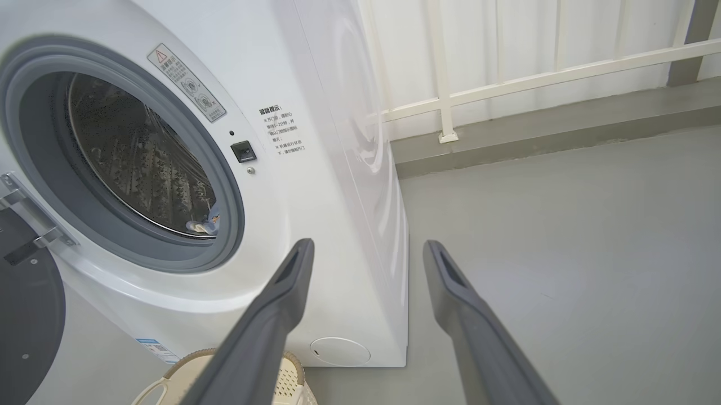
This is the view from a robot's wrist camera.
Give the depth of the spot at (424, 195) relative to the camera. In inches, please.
37.2
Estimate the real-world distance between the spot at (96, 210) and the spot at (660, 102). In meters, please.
1.534
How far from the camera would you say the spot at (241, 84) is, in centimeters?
23.4
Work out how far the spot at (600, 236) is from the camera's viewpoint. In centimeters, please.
59.9
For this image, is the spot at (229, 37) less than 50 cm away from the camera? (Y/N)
Y
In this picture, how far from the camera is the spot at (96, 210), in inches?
16.2
